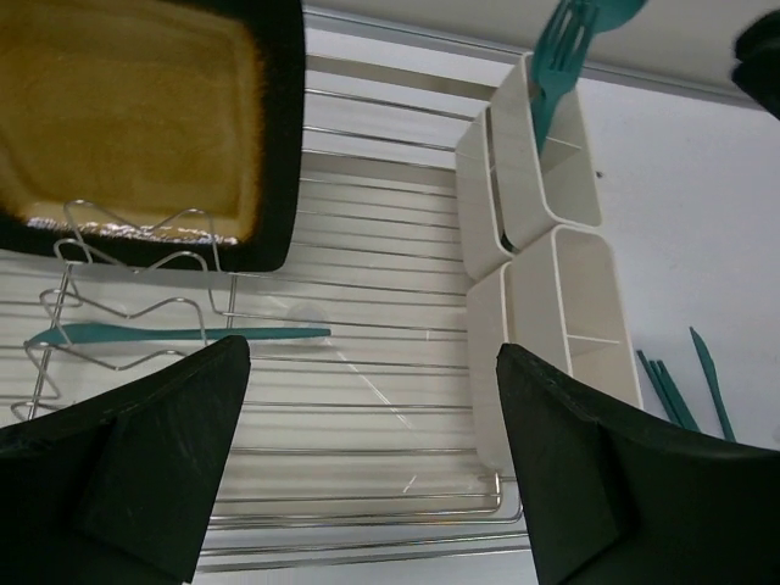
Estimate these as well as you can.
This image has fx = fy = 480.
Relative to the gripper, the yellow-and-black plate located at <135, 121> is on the left.
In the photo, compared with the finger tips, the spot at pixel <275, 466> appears lower.
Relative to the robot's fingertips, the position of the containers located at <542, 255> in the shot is higher.
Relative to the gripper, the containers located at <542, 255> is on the right.
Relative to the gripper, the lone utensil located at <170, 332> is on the left.
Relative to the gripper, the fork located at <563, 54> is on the right.
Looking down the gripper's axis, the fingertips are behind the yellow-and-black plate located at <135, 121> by 14.8 cm.
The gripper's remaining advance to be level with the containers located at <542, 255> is 10.3 cm.
